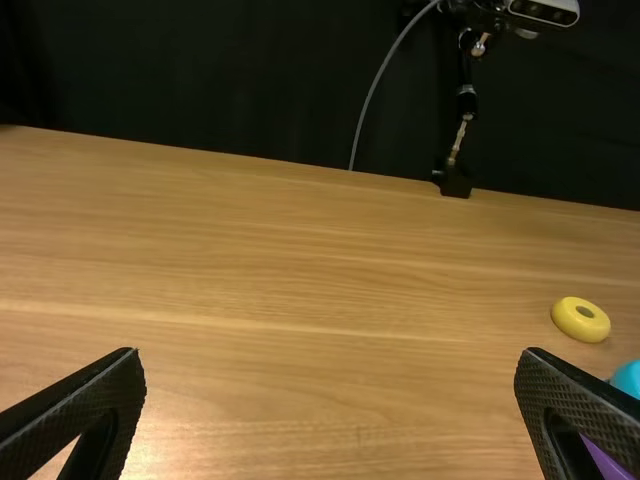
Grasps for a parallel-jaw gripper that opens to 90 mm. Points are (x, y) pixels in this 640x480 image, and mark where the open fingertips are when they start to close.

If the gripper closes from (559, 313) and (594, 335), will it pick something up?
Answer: No

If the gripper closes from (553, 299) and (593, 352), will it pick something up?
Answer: Yes

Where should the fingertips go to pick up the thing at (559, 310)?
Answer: [[540, 303], [616, 347]]

